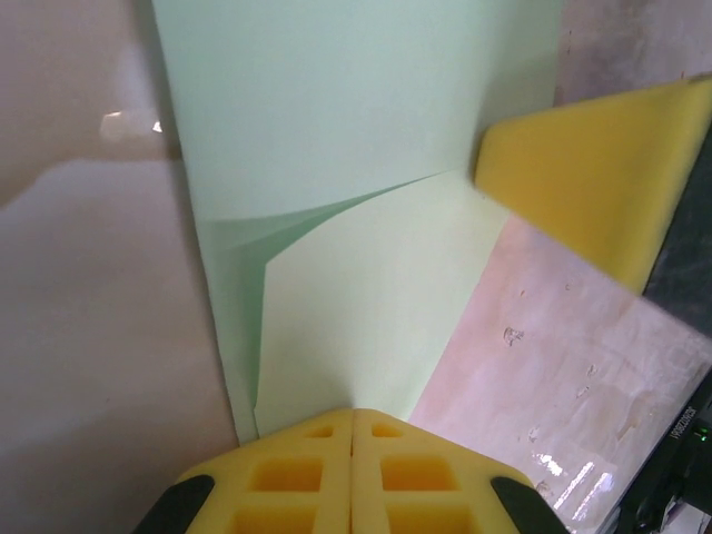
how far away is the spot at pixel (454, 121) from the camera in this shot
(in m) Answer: 0.090 m.
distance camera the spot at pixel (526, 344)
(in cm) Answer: 13.9 cm.
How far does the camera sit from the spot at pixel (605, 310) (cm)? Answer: 17.7 cm.
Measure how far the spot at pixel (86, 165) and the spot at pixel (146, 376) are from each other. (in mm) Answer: 30 mm.
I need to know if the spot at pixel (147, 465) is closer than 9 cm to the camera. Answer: Yes.
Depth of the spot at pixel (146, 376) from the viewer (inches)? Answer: 2.5 in.
